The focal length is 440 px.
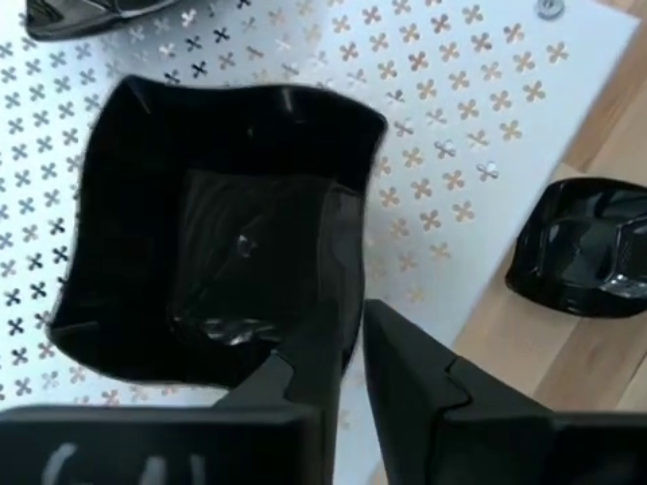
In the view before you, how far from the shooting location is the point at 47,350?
162 mm

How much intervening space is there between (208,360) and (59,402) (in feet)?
0.23

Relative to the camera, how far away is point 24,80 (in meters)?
0.18

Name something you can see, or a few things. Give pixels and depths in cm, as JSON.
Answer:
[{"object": "white perforated platform", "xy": [450, 121], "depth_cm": 15.4}, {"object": "squarish mini plate", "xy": [208, 231], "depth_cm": 14.9}]

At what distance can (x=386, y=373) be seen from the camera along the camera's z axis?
83 mm

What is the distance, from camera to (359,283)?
141 millimetres

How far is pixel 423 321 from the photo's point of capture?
5.79 inches

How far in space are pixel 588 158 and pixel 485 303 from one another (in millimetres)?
124

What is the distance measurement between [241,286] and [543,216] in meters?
0.22

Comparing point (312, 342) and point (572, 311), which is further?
point (572, 311)

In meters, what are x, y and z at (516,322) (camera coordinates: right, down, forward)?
(0.124, 0.051, 0.280)

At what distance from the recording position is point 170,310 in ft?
0.48

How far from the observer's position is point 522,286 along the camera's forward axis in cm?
26.2

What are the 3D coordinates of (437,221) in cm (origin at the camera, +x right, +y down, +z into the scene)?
(3.9, -0.7, 15.1)

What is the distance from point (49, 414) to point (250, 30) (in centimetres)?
16.4

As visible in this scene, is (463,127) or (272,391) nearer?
(272,391)

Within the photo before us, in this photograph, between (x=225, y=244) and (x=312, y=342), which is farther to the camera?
(x=225, y=244)

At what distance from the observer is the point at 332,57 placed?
162 millimetres
